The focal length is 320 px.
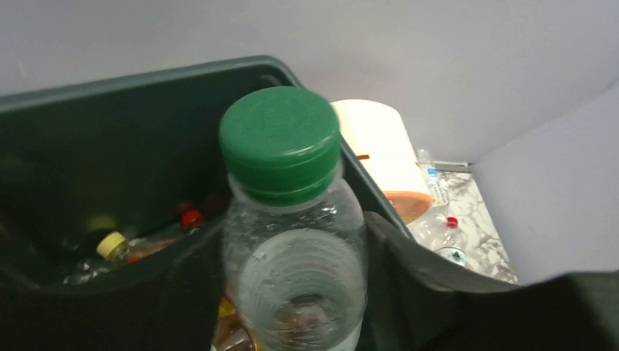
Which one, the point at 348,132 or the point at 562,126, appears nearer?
the point at 348,132

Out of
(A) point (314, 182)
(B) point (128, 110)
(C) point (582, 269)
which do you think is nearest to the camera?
(A) point (314, 182)

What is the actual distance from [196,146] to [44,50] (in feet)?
0.816

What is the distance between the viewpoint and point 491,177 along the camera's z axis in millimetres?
1040

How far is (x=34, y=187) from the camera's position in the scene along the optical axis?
24.0 cm

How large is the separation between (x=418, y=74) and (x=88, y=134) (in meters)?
0.534

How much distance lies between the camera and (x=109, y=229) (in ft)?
1.208

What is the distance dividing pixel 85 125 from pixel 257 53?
297mm

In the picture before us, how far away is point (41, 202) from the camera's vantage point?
258mm

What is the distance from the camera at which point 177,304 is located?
88 mm

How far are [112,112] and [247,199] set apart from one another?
179 mm

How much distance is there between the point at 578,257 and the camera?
830 mm

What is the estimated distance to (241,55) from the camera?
463mm

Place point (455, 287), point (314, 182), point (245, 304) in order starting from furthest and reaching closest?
point (245, 304)
point (314, 182)
point (455, 287)

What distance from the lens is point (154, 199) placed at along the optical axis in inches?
14.98

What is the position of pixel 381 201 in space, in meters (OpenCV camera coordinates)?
(0.063, 0.020, 0.288)

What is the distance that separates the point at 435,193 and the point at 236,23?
62.2cm

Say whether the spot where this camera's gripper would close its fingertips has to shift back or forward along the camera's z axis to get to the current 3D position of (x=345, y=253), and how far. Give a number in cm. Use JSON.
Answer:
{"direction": "back", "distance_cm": 3.1}

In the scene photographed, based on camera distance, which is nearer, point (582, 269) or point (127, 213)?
point (127, 213)

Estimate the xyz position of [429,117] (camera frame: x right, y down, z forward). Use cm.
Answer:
(27.4, -14.6, 73.9)

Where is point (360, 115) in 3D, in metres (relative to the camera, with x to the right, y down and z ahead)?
(0.074, -0.099, 0.493)

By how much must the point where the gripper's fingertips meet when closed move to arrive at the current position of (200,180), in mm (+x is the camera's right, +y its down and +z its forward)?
(-141, -17, 268)

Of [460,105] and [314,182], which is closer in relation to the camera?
[314,182]

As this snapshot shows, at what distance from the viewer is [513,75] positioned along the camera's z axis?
0.657 m

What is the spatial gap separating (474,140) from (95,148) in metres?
0.927

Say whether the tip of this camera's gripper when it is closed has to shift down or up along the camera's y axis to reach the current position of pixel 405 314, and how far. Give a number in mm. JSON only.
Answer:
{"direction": "down", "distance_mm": 20}

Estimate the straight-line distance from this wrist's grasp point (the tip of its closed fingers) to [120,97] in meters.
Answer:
0.163
